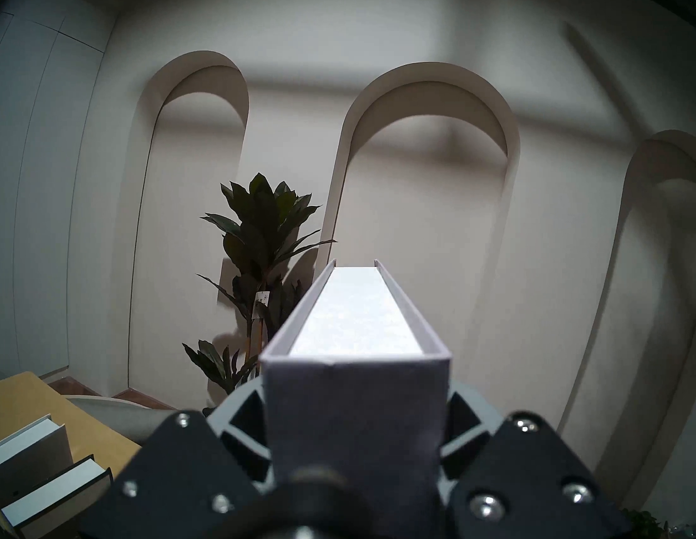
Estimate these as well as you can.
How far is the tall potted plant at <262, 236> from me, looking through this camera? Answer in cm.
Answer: 120 cm
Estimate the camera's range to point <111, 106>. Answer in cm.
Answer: 164 cm
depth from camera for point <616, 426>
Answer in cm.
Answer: 135 cm
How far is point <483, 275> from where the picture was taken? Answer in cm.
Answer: 146 cm
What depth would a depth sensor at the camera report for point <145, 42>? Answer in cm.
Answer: 158 cm
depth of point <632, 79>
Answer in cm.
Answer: 108 cm
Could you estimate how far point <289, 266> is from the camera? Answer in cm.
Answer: 148 cm
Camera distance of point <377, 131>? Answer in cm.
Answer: 155 cm
